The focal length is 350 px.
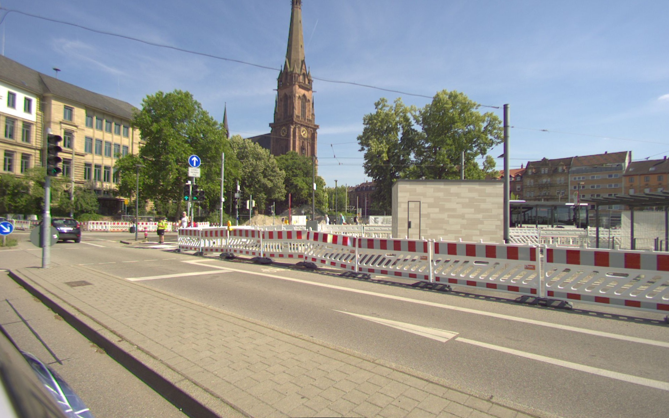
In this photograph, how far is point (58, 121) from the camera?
53668 mm

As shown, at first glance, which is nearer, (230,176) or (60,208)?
(60,208)

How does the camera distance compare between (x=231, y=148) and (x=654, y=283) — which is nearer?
(x=654, y=283)

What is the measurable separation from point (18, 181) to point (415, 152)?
57188 mm

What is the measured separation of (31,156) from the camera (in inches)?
2031

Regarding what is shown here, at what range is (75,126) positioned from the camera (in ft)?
184

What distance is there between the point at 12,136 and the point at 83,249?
4783 centimetres

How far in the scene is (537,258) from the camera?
21.3 ft

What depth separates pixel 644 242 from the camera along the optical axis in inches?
643

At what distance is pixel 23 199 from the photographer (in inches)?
1842

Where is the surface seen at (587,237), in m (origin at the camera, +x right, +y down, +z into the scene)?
(12.50, 1.37, 16.82)

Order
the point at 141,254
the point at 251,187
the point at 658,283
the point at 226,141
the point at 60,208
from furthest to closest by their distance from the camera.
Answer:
the point at 251,187, the point at 226,141, the point at 60,208, the point at 141,254, the point at 658,283

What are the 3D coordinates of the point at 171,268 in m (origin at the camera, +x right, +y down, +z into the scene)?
(-4.67, 1.75, 10.27)

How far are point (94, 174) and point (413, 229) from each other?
66.9m

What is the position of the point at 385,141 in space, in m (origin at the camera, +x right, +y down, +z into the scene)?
(8.85, -10.16, 54.89)

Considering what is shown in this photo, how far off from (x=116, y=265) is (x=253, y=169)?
51305 mm

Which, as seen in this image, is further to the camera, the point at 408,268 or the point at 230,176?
the point at 230,176

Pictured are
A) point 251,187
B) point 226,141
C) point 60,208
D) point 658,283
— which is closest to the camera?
point 658,283

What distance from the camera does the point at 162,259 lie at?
42.7 ft

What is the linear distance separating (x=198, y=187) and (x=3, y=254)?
39.1 m

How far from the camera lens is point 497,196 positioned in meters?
12.2

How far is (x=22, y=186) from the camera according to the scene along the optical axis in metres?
45.6

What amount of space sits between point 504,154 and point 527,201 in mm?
11494
